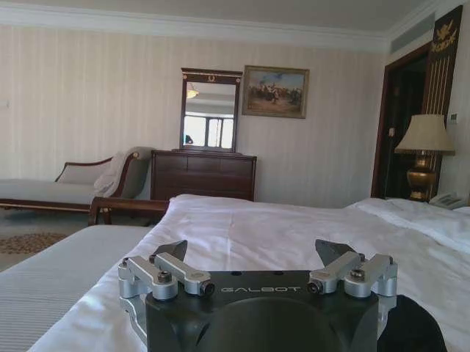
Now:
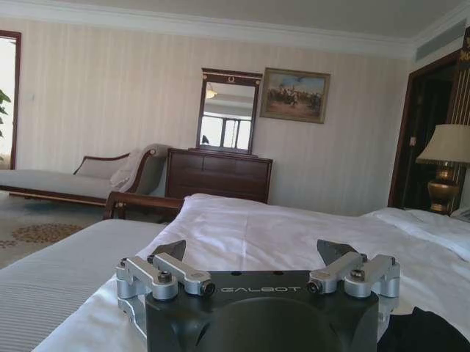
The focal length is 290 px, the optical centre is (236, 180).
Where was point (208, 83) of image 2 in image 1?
[188, 83]
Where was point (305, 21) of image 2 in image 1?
[281, 18]
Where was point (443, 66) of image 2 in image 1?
[416, 58]
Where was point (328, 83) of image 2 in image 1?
[308, 79]
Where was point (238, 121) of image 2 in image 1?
[221, 119]
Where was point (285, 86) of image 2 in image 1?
[265, 83]
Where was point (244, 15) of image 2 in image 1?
[221, 14]
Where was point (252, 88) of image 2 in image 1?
[233, 86]
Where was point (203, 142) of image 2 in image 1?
[186, 142]
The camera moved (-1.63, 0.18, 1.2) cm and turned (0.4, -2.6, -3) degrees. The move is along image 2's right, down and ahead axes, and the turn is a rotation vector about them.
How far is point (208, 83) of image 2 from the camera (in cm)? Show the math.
In image 1: (188, 83)
Lens distortion: small
Corrected for the turn = (188, 83) rotated by (-0.4, 2.6, 3) degrees = (207, 84)
Parallax in x = 207 - 208 = -1 px, too small to triangulate
Depth ~ 353.0 cm
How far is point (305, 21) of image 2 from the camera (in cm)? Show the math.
In image 1: (281, 18)
Lens distortion: small
Corrected for the turn = (281, 18) rotated by (-0.4, 2.6, 3) degrees = (303, 22)
Parallax in x = 303 - 305 = -2 px, too small to triangulate
Depth ~ 329.4 cm
